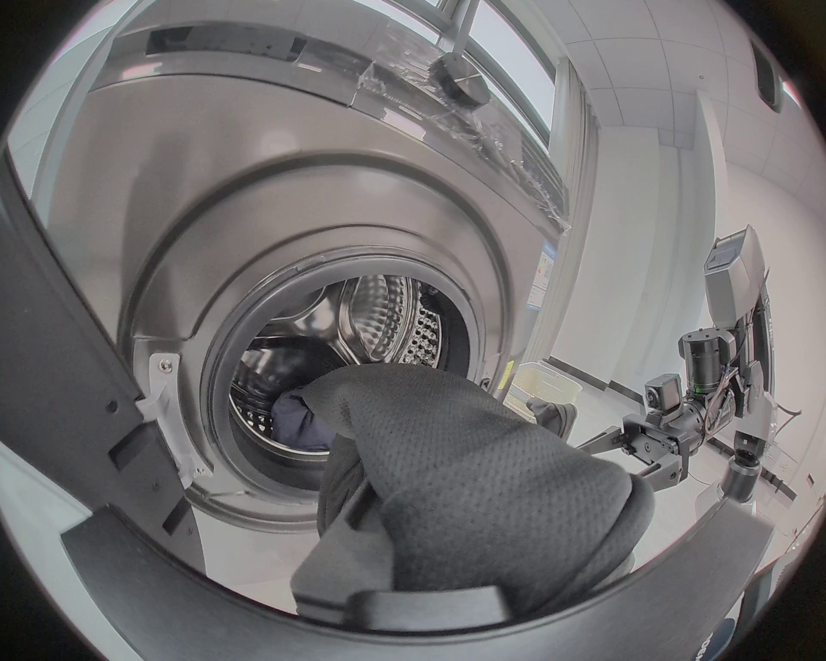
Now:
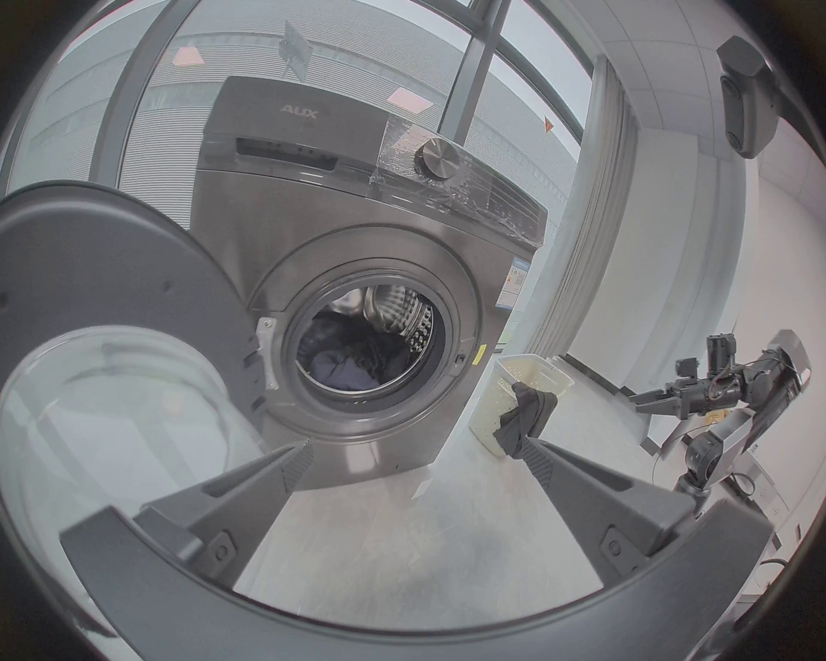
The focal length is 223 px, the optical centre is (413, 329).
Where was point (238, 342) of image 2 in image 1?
[85, 415]
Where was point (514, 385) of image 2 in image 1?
[529, 402]
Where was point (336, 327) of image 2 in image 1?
[303, 356]
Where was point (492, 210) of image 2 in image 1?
[526, 168]
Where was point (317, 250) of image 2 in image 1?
[250, 204]
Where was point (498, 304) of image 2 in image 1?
[529, 303]
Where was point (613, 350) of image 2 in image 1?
[597, 346]
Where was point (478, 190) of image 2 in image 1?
[509, 138]
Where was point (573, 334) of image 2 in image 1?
[554, 335]
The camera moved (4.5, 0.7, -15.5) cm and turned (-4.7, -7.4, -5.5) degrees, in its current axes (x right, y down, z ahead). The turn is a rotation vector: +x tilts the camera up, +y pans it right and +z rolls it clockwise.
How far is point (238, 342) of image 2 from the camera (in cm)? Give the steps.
Match in image 1: (85, 415)
Lens distortion: too large to triangulate
Depth by eye ≈ 20.9 cm
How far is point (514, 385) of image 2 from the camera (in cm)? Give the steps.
Match in image 1: (529, 402)
Lens distortion: too large to triangulate
Depth by eye ≈ 71.2 cm
